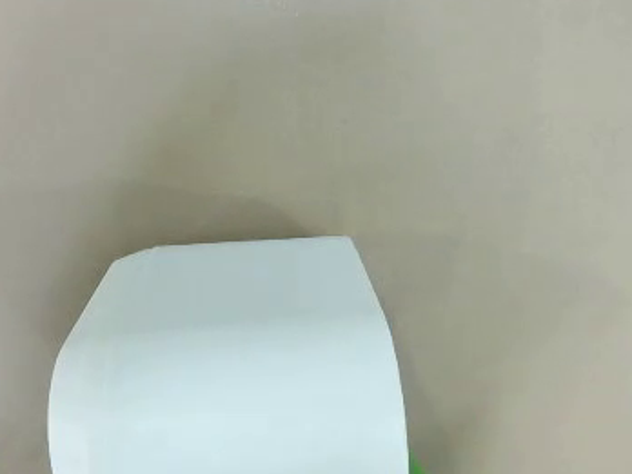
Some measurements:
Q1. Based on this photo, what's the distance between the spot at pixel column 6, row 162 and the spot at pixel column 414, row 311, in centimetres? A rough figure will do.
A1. 10 centimetres

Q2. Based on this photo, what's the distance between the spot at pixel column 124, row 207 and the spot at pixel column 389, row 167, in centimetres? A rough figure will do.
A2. 6 centimetres

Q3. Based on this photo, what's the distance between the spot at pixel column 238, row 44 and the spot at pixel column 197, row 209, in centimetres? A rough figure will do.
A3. 4 centimetres

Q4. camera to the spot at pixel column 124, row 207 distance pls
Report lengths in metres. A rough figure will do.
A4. 0.14 metres

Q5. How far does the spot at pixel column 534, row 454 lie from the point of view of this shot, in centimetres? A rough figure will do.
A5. 17 centimetres

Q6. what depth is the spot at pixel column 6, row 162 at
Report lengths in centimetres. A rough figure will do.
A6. 13 centimetres

